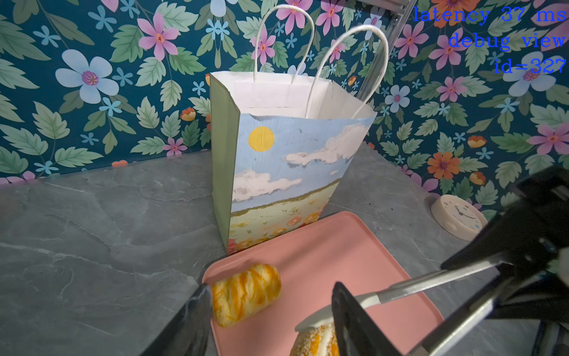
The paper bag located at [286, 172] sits 192 mm from the gripper's fingertips.
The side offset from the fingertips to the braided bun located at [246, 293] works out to 37 mm left.
